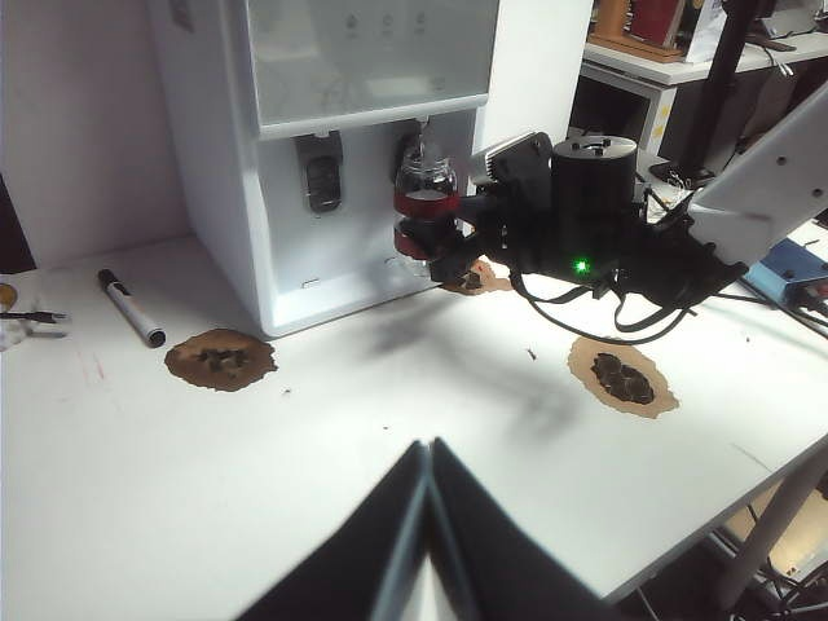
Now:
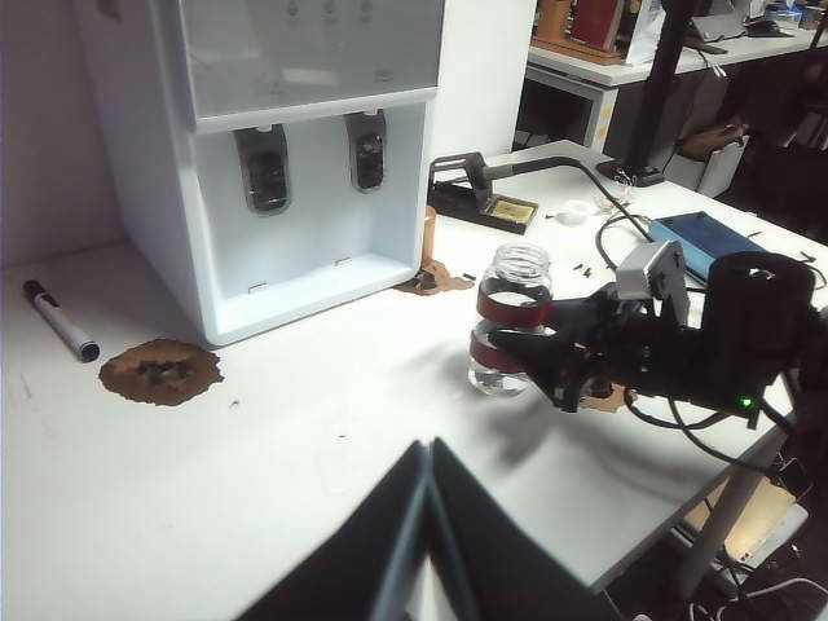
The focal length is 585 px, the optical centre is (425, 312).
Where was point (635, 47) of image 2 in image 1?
[697, 44]
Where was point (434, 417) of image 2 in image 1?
[471, 414]
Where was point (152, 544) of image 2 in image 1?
[209, 518]
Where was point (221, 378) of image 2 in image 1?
[275, 367]
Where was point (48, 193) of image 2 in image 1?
[122, 189]
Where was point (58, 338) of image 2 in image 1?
[129, 324]
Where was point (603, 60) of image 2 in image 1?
[662, 58]
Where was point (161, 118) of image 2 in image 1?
[228, 124]
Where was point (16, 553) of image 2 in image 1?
[87, 520]
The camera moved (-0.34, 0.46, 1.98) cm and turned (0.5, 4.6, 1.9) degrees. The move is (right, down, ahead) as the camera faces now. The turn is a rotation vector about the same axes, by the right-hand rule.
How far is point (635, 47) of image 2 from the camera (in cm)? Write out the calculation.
In image 1: (697, 44)
Lens distortion: small
With the camera's turn undone = (697, 44) rotated by (-0.5, -4.6, -1.9) degrees = (632, 51)
Shift in y = 51 - 47 = 4 px, too small to triangulate
Depth by eye ≈ 163.6 cm
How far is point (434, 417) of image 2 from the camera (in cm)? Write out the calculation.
In image 1: (471, 414)
Lens distortion: small
With the camera's turn undone = (471, 414) rotated by (-0.5, -4.6, -1.9) degrees = (427, 418)
Shift in x = 427 - 434 = -7 px, too small to triangulate
Depth by eye ≈ 52.5 cm
